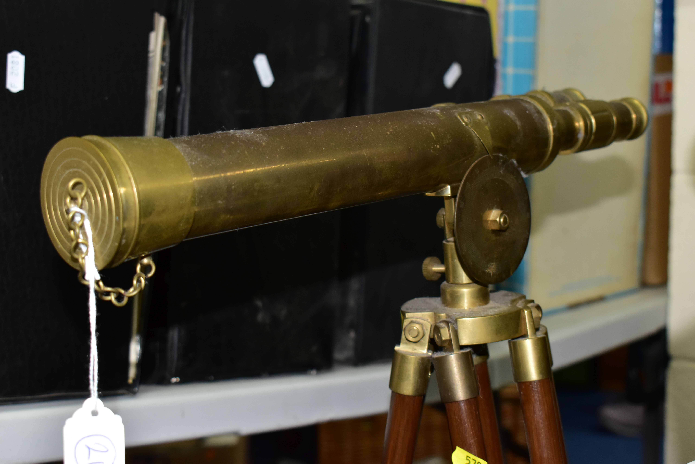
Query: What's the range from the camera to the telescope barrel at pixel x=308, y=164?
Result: Its depth is about 46.2 cm.
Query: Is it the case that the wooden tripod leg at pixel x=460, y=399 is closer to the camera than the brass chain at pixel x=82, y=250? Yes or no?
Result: no
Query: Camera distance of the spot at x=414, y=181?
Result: Its depth is about 50.4 cm.
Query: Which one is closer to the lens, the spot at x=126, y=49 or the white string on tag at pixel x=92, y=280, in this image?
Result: The white string on tag at pixel x=92, y=280 is closest.
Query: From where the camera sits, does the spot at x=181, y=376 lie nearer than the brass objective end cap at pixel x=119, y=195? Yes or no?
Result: no
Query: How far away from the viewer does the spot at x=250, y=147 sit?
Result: Close to 45.3 cm.
